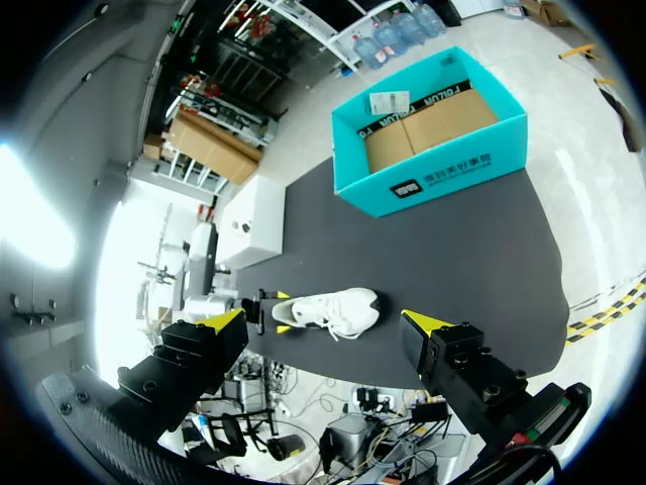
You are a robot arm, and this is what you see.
The range from the camera to the shoe at [329, 311] is 46 centimeters.
Relative to the camera, the spot at pixel [155, 303] is deeper than the spot at pixel [187, 107] by 82 centimeters.
The spot at pixel [394, 206] is at a depth of 47 centimeters.
Measured in 3D, the distance from the shoe at [329, 311] to the spot at pixel [187, 107] is 362 centimeters.
